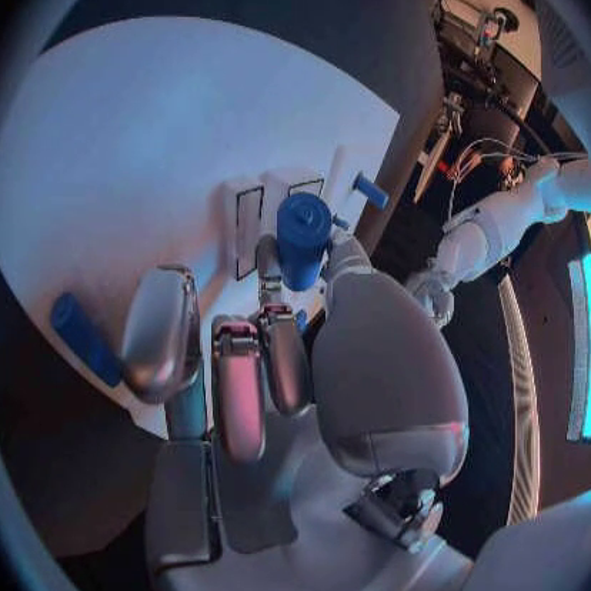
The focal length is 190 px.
Question: Which lies at a shorter distance from the camera: the point at <247, 310> or the point at <169, 213>?
Answer: point at <169, 213>

Question: Determine the distance from the point at <263, 203> to the point at <226, 204>. In millimeters, please. A rough figure will do. Just the number.
Answer: 22

Question: Looking at this photo, what's the depth of the point at <263, 203> (millimeters)? A rough figure will do. Just the number.
Answer: 112

Question: What depth would a depth sensor at the camera report for the point at <213, 280> (millimeters)? A rough figure will do. Just the number.
Answer: 133

Question: depth from camera for the point at <239, 120>
In millimeters, please. A rough figure will do. Just the number.
Answer: 81

Question: Give the depth of the point at <226, 204> relative to the camera. In millimeters, please. A rough figure will do. Just the number.
Answer: 104

